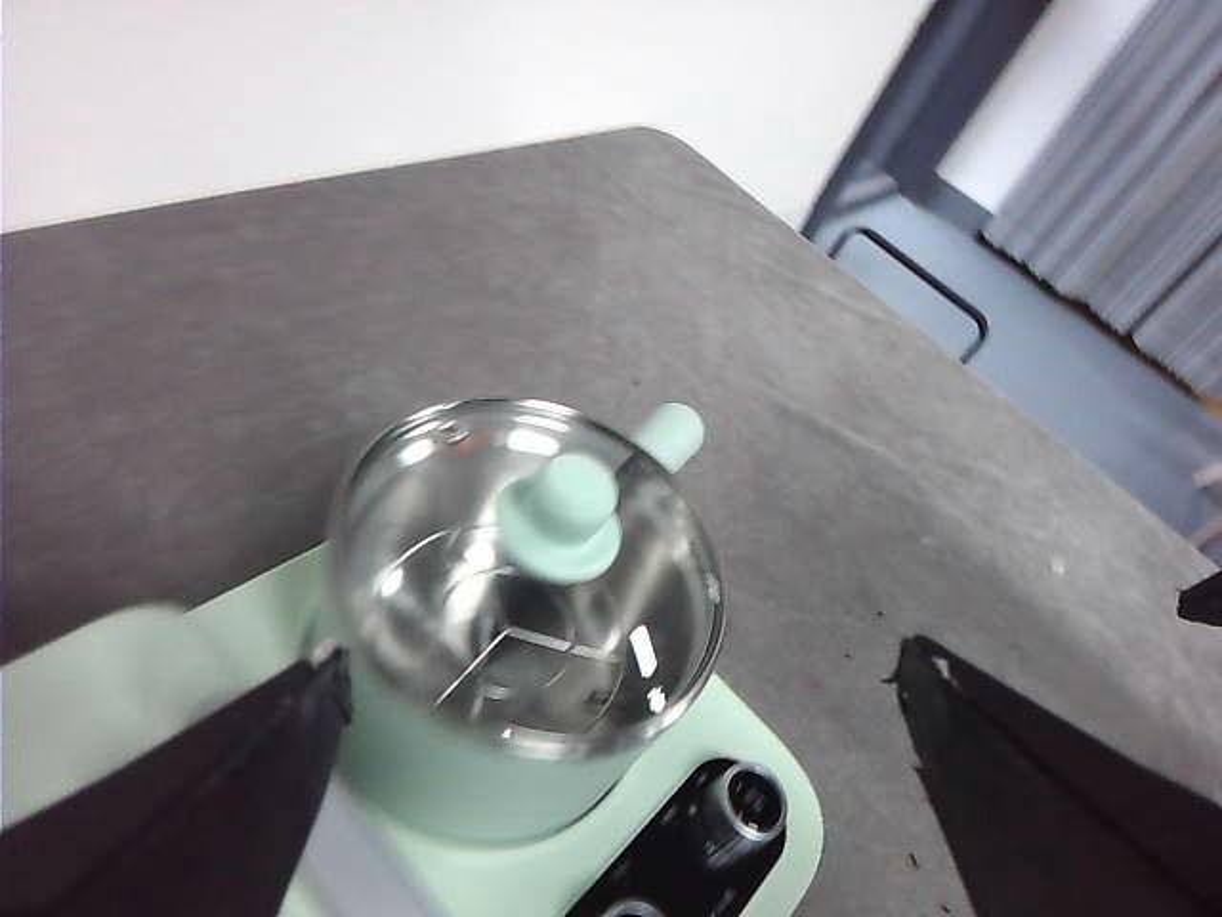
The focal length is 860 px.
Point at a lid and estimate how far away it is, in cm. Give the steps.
Location: (587, 577)
Edges: (335, 587), (716, 570)
Span in pixels = √((716 - 335)² + (587 - 570)²) = 381 px
Physical span ≈ 15.0 cm
Distance = focal length × physical span / span in pixels = 860 × 15.0 / 381 = 33.9 cm
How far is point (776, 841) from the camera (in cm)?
37.9
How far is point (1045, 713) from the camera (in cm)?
9.7
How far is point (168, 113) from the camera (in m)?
0.56
